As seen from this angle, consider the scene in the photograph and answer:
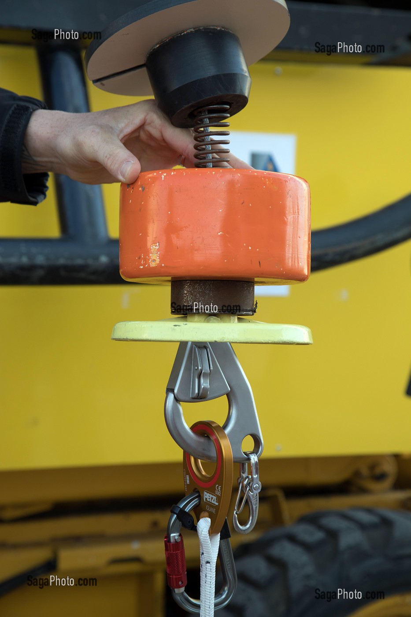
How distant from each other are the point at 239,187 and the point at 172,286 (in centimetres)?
17

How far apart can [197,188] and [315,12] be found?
774mm

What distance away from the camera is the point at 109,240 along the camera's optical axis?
3.48 ft

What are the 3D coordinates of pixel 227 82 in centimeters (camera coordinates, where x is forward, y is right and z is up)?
(70, 3, 27)

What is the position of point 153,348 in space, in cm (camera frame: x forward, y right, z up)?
(125, -11, -8)

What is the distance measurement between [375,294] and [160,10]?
0.85 metres

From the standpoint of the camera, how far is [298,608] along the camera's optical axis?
1.27 metres

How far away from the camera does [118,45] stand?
28.3 inches

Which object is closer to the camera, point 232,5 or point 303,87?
point 232,5

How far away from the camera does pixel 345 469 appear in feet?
5.24

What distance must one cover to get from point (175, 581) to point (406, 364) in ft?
2.70

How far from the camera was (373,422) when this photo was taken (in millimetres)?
1335

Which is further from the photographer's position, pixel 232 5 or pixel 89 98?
pixel 89 98

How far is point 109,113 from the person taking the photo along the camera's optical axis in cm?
82

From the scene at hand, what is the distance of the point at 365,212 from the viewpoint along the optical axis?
1.32 metres

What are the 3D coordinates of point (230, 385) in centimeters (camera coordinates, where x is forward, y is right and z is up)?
(74, 3, -10)

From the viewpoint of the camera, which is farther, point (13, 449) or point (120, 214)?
point (13, 449)

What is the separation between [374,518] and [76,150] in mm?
1103

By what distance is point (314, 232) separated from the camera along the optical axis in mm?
1165

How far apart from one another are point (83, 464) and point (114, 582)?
1.59 feet

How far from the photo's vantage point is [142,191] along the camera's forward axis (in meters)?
0.69
